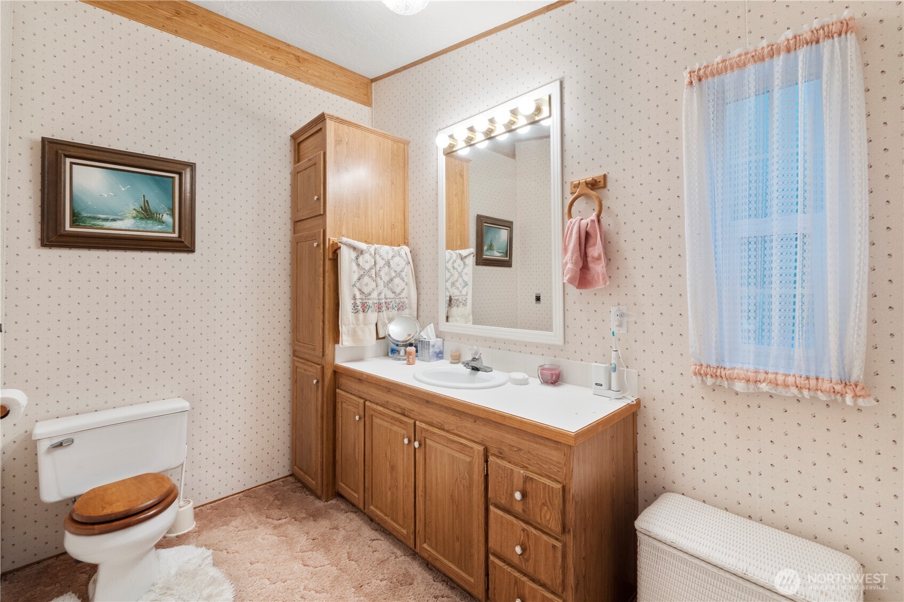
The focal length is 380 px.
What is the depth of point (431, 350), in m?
2.314
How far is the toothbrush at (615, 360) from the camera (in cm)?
155.6
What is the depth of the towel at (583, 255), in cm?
166.5
